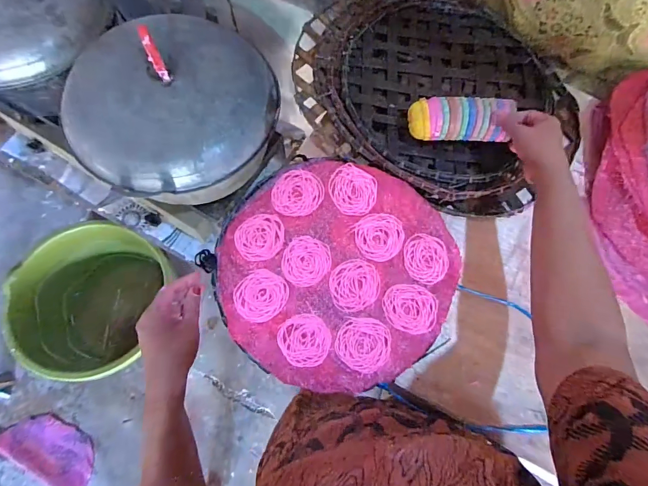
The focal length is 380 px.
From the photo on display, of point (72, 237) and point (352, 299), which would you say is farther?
point (72, 237)

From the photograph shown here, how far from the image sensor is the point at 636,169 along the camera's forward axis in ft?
1.997

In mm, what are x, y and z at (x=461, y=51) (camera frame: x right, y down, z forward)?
(250, -347, 684)

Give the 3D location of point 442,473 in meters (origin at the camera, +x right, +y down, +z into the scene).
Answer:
(0.098, 0.190, 0.301)

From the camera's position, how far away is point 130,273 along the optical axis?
160.6cm

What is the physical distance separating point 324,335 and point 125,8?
127.9 centimetres

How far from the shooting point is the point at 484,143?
61.5 centimetres

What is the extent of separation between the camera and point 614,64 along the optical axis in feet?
2.369

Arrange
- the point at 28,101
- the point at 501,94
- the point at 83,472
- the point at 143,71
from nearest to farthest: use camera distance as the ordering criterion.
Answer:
1. the point at 501,94
2. the point at 143,71
3. the point at 28,101
4. the point at 83,472

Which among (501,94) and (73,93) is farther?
(73,93)

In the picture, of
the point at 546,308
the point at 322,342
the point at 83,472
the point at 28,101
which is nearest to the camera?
the point at 546,308

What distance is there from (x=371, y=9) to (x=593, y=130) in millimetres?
470

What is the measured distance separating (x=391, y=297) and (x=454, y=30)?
511 mm

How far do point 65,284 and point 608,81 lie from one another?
67.90 inches

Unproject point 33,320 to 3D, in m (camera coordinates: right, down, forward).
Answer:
(-0.973, 0.264, 1.305)

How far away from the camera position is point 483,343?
1.875 feet

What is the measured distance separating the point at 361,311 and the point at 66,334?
4.251 feet

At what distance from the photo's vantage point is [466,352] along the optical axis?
1.872 ft

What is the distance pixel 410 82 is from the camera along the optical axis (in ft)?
2.171

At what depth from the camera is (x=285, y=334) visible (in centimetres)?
54.7

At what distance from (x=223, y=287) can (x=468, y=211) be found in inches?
16.46

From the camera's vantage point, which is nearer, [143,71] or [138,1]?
[143,71]

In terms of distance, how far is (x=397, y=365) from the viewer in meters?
0.535
